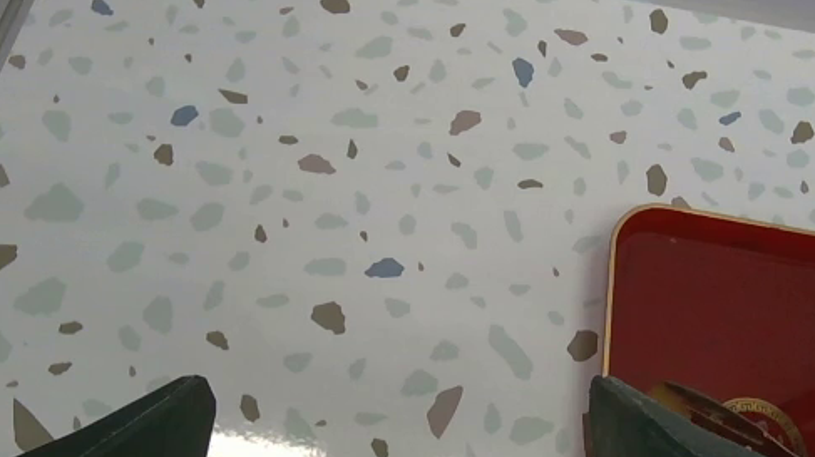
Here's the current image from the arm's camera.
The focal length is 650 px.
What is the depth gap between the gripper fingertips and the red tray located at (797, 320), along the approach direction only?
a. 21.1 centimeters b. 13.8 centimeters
b. 13.8 centimeters
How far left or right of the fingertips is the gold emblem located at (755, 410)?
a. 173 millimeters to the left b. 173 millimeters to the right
b. 173 millimeters to the right
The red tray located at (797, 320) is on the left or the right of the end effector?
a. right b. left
a. right
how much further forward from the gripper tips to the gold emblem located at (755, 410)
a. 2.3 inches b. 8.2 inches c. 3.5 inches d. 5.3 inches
c. 3.5 inches
